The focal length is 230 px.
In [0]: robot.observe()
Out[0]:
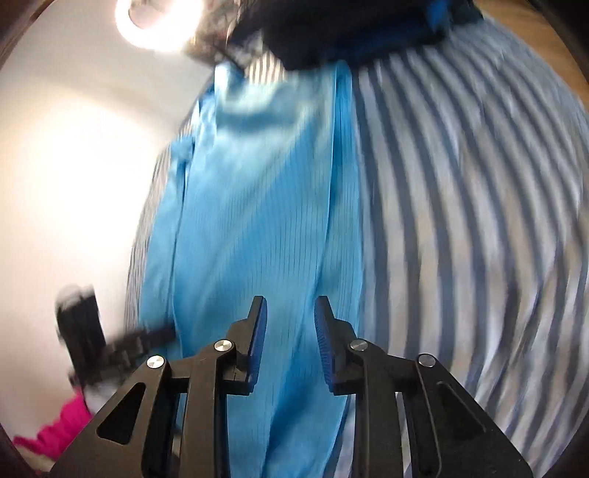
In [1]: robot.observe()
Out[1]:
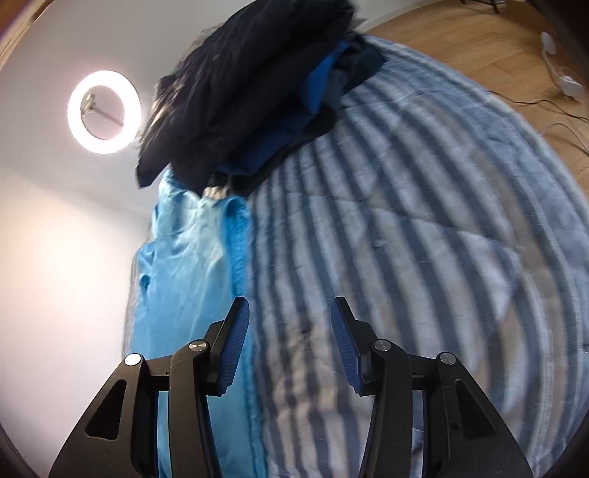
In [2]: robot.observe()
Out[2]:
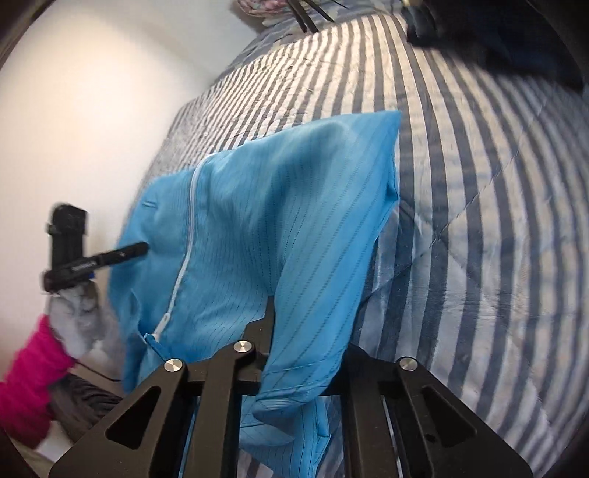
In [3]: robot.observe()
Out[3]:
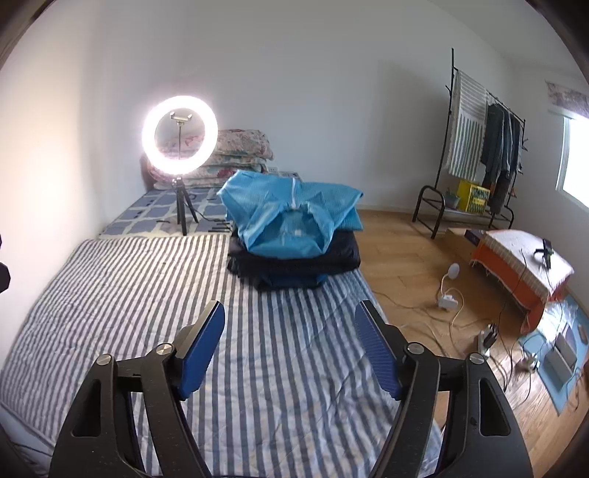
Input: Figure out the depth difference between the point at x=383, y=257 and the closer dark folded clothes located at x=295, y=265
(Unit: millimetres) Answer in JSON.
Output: {"estimate_mm": 802}
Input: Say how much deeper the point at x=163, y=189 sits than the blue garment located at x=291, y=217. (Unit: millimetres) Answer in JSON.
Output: {"estimate_mm": 663}
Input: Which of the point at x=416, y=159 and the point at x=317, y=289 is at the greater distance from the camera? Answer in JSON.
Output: {"estimate": "point at x=416, y=159"}
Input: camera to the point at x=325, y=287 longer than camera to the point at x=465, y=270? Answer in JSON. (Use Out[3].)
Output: {"estimate": false}
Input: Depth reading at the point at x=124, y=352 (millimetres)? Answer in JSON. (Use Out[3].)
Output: {"estimate_mm": 315}
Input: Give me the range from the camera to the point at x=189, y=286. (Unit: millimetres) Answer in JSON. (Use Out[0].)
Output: {"estimate_mm": 262}
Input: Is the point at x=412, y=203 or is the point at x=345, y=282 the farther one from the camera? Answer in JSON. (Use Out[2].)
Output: {"estimate": "point at x=412, y=203"}
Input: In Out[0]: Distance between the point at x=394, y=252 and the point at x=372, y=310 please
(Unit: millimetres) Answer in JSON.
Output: {"estimate_mm": 48}
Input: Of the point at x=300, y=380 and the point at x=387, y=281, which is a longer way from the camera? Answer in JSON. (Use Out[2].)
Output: {"estimate": "point at x=387, y=281"}
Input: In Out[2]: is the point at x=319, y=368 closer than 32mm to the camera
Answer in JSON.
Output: {"estimate": false}
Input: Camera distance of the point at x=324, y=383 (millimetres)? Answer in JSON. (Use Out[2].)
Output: {"estimate_mm": 62}
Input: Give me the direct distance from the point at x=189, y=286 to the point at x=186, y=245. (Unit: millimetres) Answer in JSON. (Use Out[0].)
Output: {"estimate_mm": 60}
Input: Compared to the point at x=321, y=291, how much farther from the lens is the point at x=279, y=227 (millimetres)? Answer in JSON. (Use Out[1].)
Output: {"estimate_mm": 61}
